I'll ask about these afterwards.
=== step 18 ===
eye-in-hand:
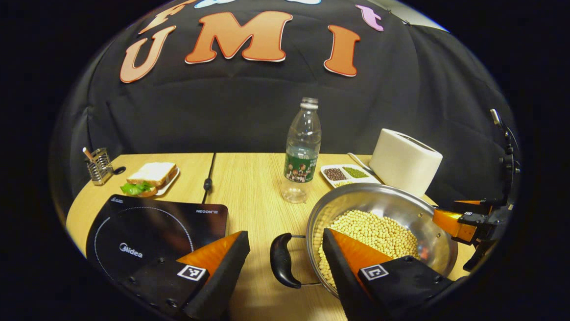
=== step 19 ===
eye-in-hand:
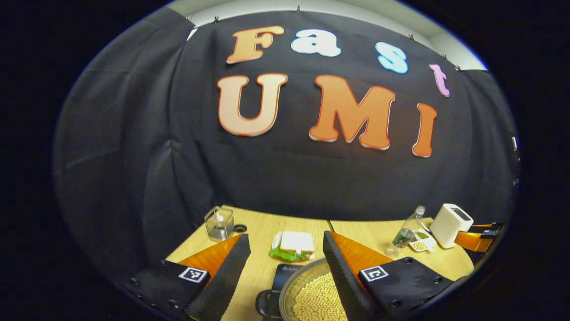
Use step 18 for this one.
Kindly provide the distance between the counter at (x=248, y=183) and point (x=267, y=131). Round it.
I get 30 cm.
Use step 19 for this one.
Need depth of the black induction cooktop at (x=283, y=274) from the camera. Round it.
That's 30 cm.
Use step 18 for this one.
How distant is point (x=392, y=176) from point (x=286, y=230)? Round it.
About 36 cm, straight-line.
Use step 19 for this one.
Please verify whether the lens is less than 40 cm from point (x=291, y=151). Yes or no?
No
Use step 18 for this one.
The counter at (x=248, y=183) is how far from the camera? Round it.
That's 37 cm.
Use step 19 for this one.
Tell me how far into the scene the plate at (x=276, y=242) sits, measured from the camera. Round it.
Maybe 46 cm.
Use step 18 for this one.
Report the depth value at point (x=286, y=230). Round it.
I'd say 25 cm.
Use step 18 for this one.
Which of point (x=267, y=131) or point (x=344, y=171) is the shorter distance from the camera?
The closer one is point (x=344, y=171).
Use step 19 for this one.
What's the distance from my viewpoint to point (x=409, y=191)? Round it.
About 66 cm from the camera.
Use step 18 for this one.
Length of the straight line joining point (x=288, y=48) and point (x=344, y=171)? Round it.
Somewhere around 54 cm.
